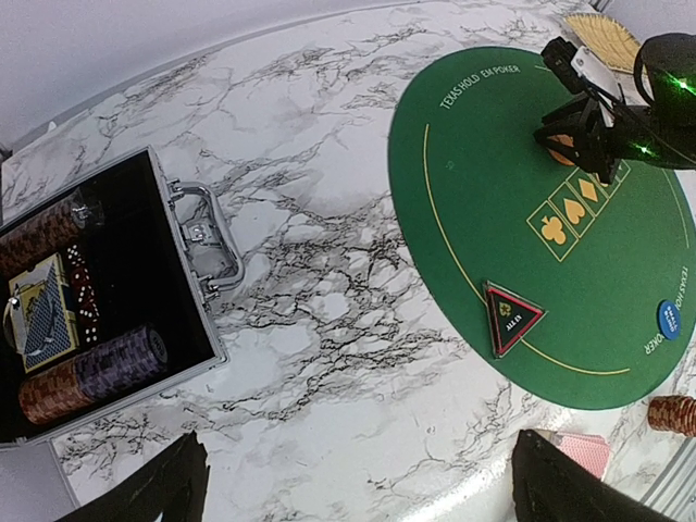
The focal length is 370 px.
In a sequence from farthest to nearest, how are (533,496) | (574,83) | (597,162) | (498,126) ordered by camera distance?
(498,126), (597,162), (574,83), (533,496)

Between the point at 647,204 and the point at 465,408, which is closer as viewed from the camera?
the point at 465,408

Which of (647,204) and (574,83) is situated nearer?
(574,83)

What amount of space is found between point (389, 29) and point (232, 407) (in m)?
0.470

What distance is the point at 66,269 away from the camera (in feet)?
0.834

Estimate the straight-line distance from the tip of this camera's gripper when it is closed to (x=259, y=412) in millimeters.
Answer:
196

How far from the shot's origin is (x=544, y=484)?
0.072m

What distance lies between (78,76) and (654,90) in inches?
23.02

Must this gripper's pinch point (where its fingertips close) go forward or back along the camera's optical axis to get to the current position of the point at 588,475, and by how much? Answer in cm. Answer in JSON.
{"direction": "back", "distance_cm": 3.1}

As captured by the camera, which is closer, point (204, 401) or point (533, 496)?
point (533, 496)

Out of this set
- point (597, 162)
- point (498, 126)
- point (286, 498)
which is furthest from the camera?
point (498, 126)

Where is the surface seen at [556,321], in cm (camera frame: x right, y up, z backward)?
(19.3, -5.1, -31.3)

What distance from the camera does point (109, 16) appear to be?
27.1 centimetres

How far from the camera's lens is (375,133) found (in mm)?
353

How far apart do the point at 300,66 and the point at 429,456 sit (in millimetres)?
413

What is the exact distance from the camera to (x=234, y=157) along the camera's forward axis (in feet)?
1.071

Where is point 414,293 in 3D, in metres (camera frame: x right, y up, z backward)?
(0.051, -0.021, -0.307)

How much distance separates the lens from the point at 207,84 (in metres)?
0.351

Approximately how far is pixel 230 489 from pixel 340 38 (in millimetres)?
491

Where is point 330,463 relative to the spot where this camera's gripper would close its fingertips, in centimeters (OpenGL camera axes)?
(-2.0, -9.9, -16.5)

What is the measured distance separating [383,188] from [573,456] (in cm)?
29.4

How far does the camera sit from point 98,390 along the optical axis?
0.216 meters

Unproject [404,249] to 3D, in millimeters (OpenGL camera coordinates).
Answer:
(43, 16, -318)

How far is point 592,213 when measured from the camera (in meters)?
0.358

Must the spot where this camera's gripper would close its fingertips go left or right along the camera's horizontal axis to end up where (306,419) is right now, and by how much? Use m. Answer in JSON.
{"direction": "left", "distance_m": 0.038}

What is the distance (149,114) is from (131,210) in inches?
5.04

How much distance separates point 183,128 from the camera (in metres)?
0.330
